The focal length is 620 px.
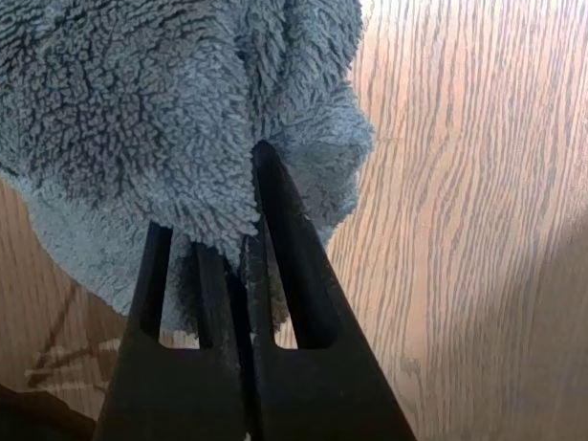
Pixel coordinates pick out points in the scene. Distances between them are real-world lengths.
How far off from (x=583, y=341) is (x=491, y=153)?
0.222 m

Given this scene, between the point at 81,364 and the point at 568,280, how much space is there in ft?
1.398

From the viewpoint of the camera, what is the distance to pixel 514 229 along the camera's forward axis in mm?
543

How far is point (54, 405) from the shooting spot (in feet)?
1.783

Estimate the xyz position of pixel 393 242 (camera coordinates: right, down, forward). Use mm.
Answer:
(77, 17, 526)

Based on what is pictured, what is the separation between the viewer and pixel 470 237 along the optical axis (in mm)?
539

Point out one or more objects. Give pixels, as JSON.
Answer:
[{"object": "cloth", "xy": [130, 43]}]

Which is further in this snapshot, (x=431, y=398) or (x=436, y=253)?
(x=431, y=398)

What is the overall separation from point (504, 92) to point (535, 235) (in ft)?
0.435

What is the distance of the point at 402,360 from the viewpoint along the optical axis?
0.588 meters

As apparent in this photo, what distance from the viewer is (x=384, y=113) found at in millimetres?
471

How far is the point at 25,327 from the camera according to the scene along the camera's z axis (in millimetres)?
503

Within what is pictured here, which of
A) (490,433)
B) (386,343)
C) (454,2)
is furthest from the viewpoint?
(490,433)

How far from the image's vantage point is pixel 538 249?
55.9 cm

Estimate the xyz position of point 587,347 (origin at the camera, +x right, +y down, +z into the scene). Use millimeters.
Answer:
(258, 113, 621)

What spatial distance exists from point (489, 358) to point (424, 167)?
20.9 cm

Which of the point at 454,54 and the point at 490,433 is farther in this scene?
the point at 490,433

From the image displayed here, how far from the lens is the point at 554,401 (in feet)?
2.125
